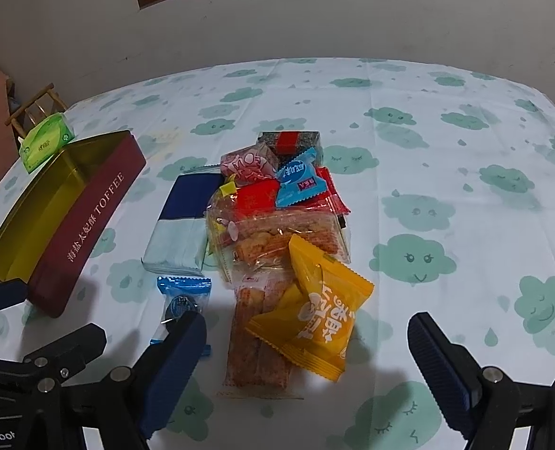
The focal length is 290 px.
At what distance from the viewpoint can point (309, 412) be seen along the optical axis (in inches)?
5.88

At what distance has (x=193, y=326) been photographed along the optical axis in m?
0.104

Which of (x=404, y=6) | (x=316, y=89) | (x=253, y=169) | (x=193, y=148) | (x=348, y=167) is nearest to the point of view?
(x=253, y=169)

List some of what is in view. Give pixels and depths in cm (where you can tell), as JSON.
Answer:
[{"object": "yellow packet", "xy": [318, 313], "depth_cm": 15.2}, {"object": "small blue-wrapped cookie", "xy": [180, 303]}, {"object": "blue-and-pale packet", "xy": [180, 223], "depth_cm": 24.7}, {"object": "open red toffee tin", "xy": [59, 223]}, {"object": "green tissue pack", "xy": [45, 140]}]

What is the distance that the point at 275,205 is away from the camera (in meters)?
0.241

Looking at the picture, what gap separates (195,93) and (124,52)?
1.170 m

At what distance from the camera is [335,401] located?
15.1 cm

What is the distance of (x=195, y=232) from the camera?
23.8 centimetres

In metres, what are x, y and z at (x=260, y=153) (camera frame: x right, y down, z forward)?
(-0.015, -0.064, 0.252)

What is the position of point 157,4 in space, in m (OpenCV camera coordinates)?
(-0.586, -1.020, 0.982)

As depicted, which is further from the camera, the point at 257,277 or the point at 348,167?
the point at 348,167

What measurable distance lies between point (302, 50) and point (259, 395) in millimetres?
1249

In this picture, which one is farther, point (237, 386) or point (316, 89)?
point (316, 89)

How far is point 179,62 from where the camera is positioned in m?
1.201

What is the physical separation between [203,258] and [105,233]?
14.2 centimetres

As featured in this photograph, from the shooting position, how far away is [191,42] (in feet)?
3.665

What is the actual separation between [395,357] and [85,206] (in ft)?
1.026

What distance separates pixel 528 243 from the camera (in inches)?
7.45
